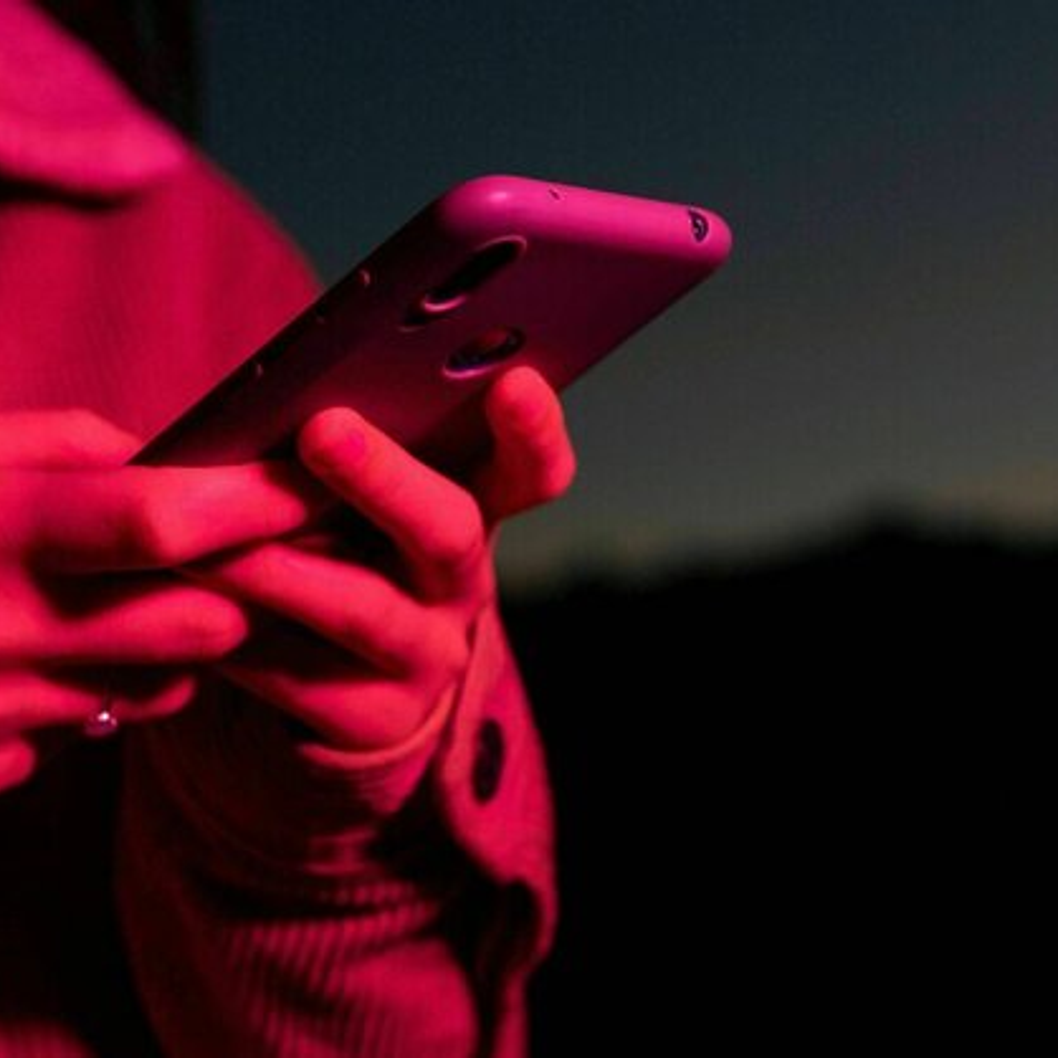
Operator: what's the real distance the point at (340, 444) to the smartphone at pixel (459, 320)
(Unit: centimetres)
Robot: Somewhere around 3 centimetres.
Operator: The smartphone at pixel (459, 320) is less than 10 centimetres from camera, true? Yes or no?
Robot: No.
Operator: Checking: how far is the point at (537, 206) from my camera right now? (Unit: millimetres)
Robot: Somewhere near 316 millimetres.
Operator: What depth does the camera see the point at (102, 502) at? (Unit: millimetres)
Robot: 333 millimetres.
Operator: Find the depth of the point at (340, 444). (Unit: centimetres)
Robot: Its depth is about 34 centimetres.
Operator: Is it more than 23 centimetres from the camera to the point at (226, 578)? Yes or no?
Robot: Yes.
